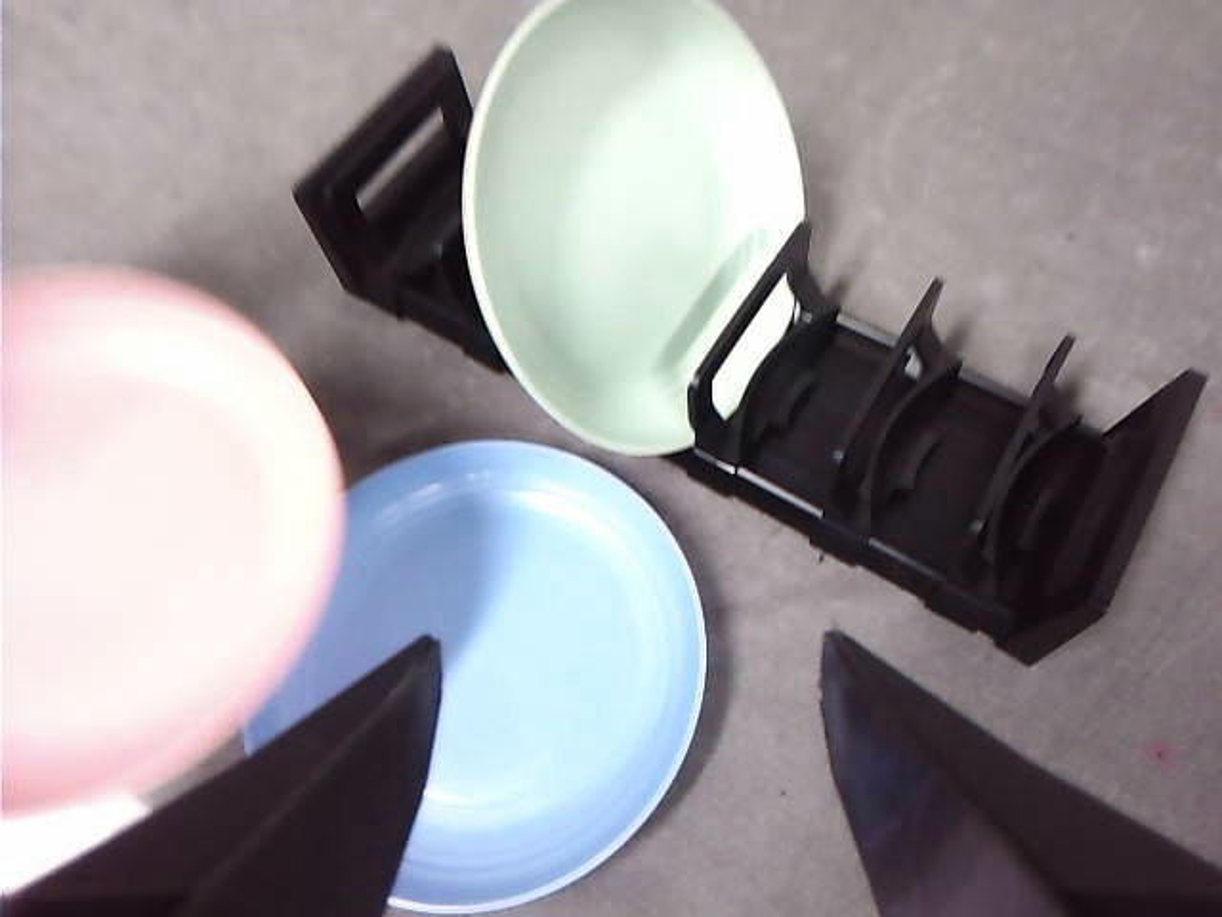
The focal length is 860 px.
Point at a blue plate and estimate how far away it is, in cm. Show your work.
Pixel: (518, 650)
Endpoints: (327, 611), (680, 766)
Size in pixels = sqrt((680 - 327)^2 + (766 - 611)^2) = 386 px
Physical size ≈ 17.6 cm
Depth = focal length * physical size / size in pixels = 860 * 17.6 / 386 = 39.2 cm
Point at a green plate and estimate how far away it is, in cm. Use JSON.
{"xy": [631, 213], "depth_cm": 39.9}
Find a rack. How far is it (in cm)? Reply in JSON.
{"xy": [955, 497], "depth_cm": 41.0}
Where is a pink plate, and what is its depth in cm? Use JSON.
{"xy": [151, 516], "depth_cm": 34.4}
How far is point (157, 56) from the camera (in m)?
0.589
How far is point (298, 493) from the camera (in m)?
0.347
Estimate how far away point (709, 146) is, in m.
0.422
